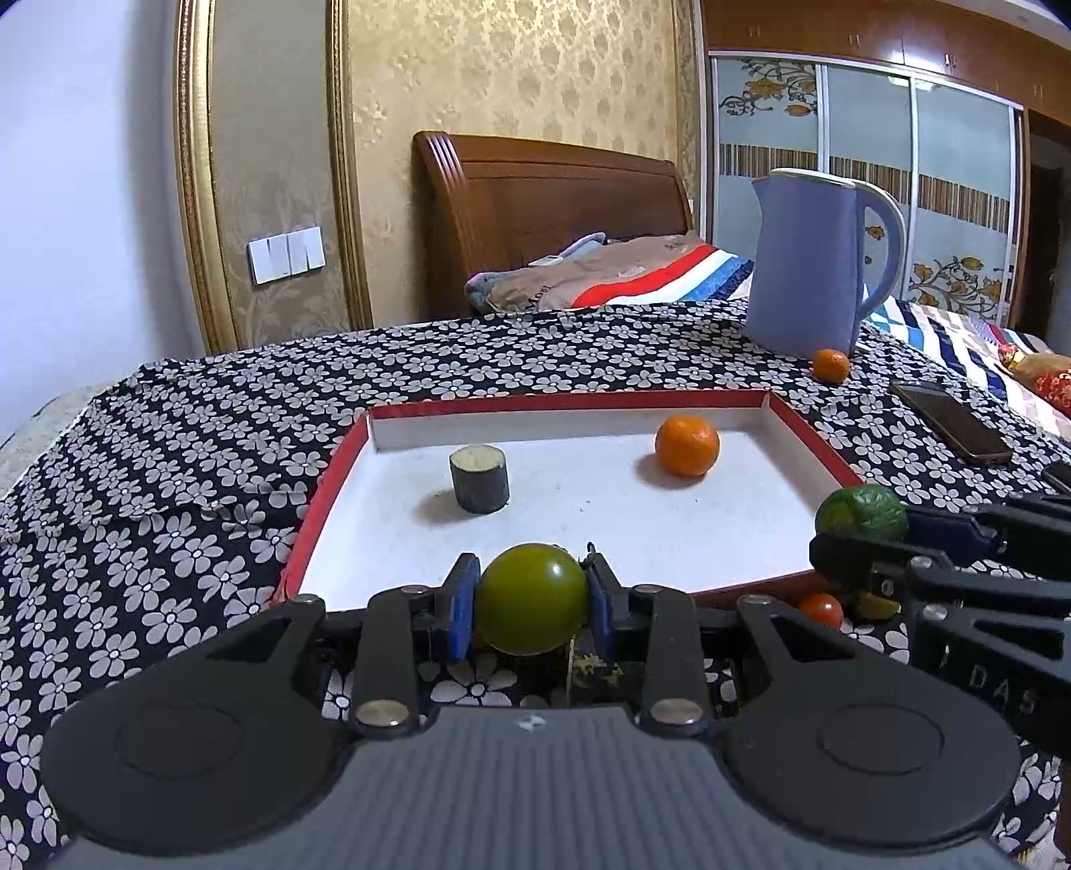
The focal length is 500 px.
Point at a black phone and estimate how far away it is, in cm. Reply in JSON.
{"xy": [935, 415], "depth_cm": 39.0}
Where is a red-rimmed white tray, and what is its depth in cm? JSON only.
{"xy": [385, 524], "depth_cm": 29.3}
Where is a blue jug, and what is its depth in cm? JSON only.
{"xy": [808, 300], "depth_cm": 52.1}
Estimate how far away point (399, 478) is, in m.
0.33
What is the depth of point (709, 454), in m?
0.32
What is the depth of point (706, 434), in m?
0.32
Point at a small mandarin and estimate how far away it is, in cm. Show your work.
Pixel: (686, 442)
Endpoints: (683, 476), (690, 415)
Size in pixels = √((690 - 683)² + (476 - 415)²) = 61 px
Physical size ≈ 4.1 cm
Distance from the camera = focal length · physical size / size in pixels = 500 · 4.1 / 61 = 33.6 cm
